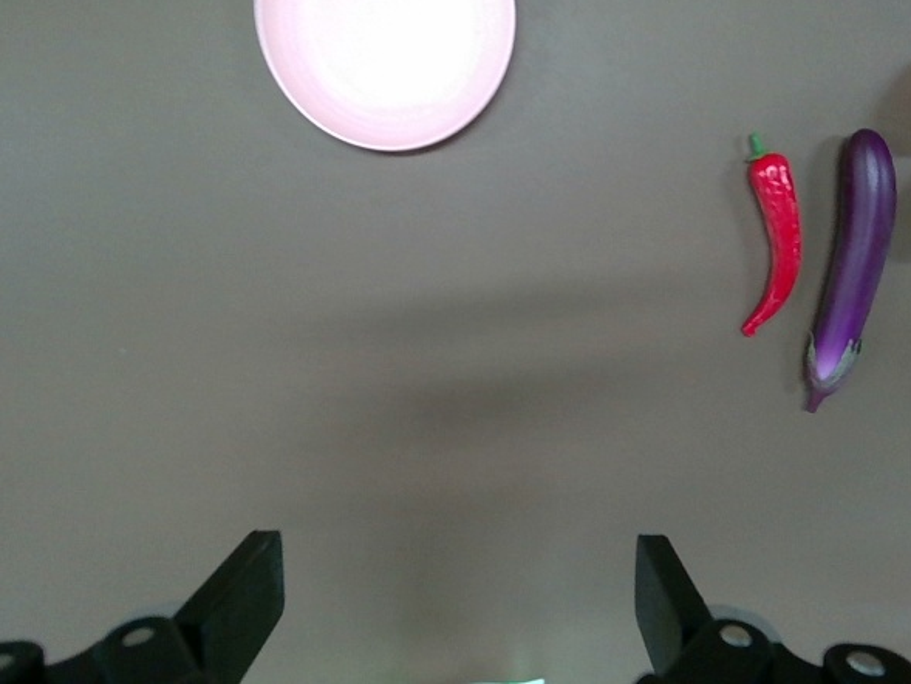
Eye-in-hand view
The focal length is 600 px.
Before approaching the pink plate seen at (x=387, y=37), how far must I move horizontally and vertically to be lined up? Tell me briefly. I'd say 8.0 cm left and 25.8 cm up.
Euclidean distance, fingertips → the red chili pepper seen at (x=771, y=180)? Tell me briefly. It measures 44.2 cm.
What's the approach distance from the fingertips to the pink plate? Tell me briefly. Still 33.6 cm.
